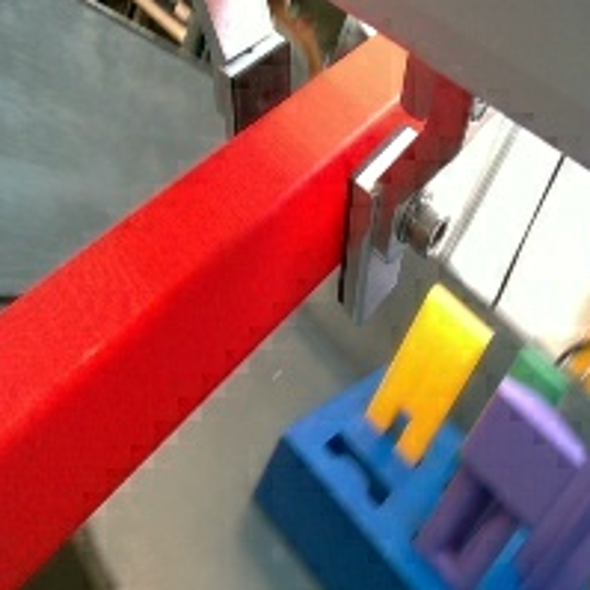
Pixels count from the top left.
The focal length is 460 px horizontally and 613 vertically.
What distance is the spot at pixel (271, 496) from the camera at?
32.3 cm

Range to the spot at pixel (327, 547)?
30.2 cm

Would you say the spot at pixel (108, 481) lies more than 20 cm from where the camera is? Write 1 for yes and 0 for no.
0

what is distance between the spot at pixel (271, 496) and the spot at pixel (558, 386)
25.3 cm

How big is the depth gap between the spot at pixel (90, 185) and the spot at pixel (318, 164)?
28.9 cm

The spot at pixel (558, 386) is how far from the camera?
38.9 cm

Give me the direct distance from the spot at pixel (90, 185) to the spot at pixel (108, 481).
34.9 cm

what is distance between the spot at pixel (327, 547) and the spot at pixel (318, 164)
24.4 cm

